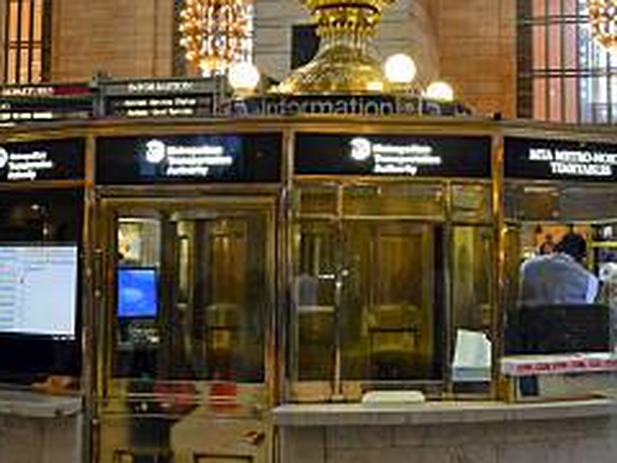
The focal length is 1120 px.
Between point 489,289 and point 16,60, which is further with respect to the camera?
point 16,60

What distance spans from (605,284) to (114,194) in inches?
75.8

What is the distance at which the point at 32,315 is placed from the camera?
445 cm

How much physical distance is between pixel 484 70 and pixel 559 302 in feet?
69.5

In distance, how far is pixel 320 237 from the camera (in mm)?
4132

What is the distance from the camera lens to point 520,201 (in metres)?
4.14

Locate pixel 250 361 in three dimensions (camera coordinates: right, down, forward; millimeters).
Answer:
(-200, 466, 4115)

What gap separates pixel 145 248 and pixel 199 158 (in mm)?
426

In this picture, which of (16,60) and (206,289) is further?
(16,60)

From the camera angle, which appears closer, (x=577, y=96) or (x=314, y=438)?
(x=314, y=438)

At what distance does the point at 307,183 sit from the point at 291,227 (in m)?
0.17

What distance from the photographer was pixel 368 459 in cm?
397

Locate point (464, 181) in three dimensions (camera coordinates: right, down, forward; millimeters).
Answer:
(571, -184, 4074)

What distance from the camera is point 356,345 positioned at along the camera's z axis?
4071 mm

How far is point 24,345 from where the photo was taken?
447 centimetres

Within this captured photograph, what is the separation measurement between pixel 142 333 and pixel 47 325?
1.23 ft

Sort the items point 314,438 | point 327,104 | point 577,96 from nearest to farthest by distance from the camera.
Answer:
1. point 314,438
2. point 327,104
3. point 577,96

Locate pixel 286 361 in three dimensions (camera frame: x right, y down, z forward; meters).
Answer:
(-0.07, 0.46, 4.04)

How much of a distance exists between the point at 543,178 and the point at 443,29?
2150cm

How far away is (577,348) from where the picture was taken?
13.5ft

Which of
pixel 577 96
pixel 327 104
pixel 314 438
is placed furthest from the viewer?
pixel 577 96

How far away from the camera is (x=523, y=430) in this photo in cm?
402

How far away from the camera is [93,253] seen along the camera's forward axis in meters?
4.33
